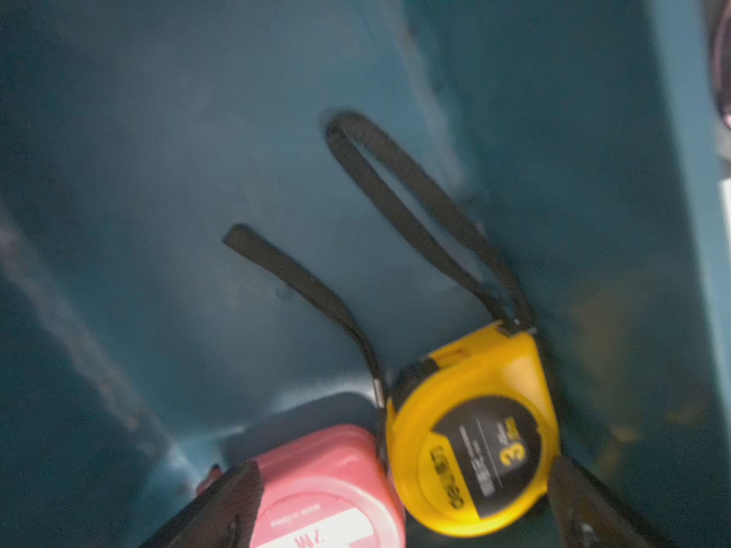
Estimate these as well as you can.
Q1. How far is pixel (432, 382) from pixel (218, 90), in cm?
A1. 10.9 cm

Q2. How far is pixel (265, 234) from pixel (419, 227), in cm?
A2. 5.3 cm

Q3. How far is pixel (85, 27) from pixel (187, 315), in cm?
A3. 8.4 cm

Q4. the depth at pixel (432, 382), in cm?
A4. 9.9 cm

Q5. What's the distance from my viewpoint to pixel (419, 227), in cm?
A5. 10.6 cm

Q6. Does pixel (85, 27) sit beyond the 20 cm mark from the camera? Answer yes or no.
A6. No

